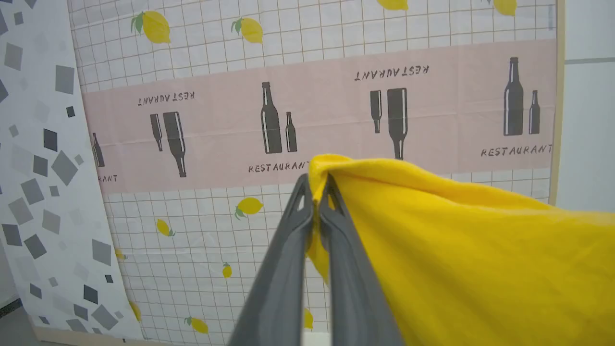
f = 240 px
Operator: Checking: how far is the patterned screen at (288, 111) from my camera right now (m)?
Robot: The distance from the camera to the patterned screen at (288, 111) is 0.61 metres.
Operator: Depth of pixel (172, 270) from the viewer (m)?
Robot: The distance between the lens and pixel (172, 270) is 0.72 metres.
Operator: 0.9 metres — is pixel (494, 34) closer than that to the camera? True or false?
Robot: true
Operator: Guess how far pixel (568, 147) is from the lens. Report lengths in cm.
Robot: The z-distance from the camera to pixel (568, 147) is 55 centimetres.
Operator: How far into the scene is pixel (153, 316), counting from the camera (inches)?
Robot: Relative to the camera, pixel (153, 316) sits at a depth of 30 inches.
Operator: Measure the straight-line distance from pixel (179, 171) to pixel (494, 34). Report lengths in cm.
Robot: A straight line from pixel (179, 171) to pixel (494, 34) would be 88 centimetres long.
